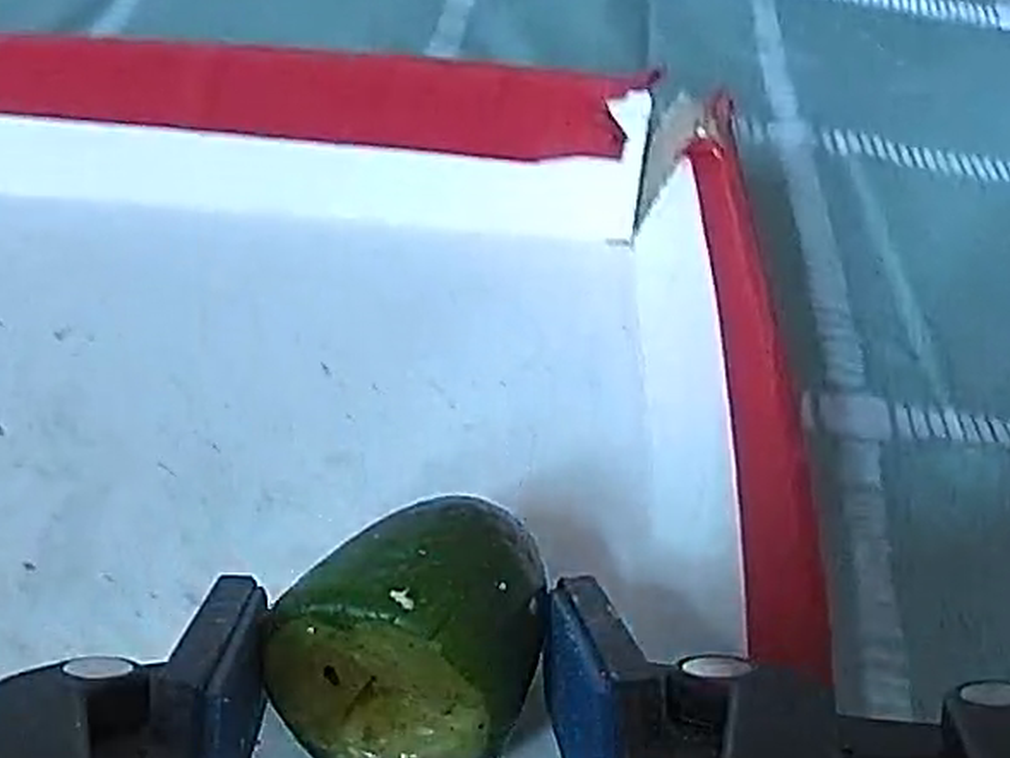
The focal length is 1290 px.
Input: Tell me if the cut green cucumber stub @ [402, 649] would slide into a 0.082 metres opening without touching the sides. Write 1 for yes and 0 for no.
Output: 1
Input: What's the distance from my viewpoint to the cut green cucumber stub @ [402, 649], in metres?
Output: 0.13
